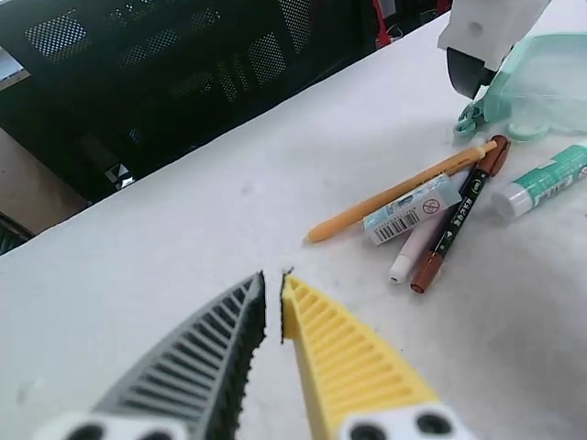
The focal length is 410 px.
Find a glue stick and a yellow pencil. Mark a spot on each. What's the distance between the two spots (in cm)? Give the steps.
Glue stick: at (540, 179), depth ≈ 23.4 cm
Yellow pencil: at (393, 194), depth ≈ 27.8 cm
Offset across the image ≈ 7.2 cm
Depth offset = 27.8 − 23.4 = 4.4 cm
Distance = √(offset across the image² + depth offset²) = √(7.2² + 4.4²) = 8.4 cm
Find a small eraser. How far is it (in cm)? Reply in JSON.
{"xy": [413, 211], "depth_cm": 25.0}
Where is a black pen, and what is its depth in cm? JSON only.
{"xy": [454, 225], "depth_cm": 24.6}
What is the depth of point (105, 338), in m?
0.296
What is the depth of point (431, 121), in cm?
34.6
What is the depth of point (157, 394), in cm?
8.5
